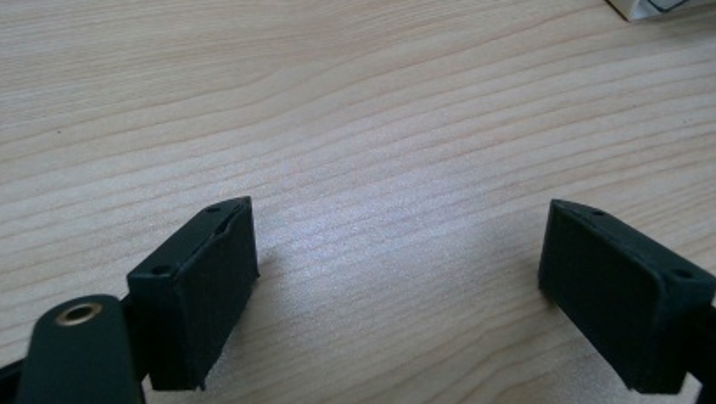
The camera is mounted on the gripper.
* **the point at (431, 100) range from camera (m):** 0.134
* **the point at (620, 170) range from camera (m):** 0.120
* **the point at (328, 329) range from camera (m):** 0.097
* **the point at (470, 77) range from camera (m):** 0.139
